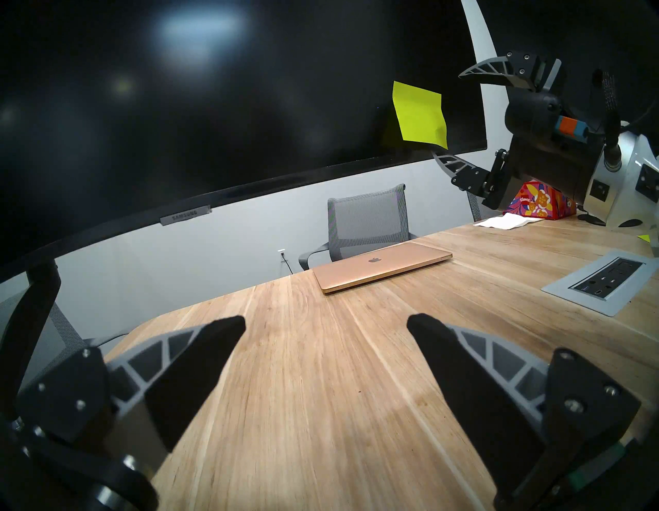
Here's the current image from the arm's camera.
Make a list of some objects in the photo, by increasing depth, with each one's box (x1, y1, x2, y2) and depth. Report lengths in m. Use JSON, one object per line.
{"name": "large black television", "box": [0, 0, 486, 282], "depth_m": 0.177}
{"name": "yellow sticky note", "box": [392, 81, 448, 149], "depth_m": 0.279}
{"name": "rose gold laptop", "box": [313, 241, 452, 294], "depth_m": 0.591}
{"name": "white paper napkin", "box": [474, 213, 544, 230], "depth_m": 0.758}
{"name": "gray mesh chair", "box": [299, 184, 417, 270], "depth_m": 1.363}

